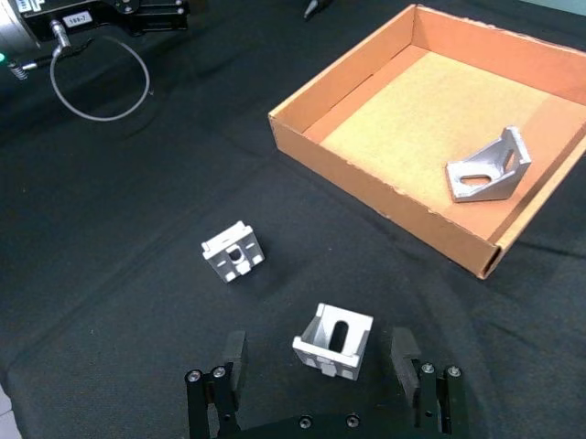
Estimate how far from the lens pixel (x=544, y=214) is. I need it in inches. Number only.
10.0
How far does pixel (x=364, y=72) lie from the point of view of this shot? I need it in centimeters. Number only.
35.5
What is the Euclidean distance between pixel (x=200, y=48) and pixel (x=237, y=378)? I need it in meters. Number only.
0.423
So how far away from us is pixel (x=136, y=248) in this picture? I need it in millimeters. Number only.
291
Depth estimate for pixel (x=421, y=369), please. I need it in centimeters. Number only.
13.4
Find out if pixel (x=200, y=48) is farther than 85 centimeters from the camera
No
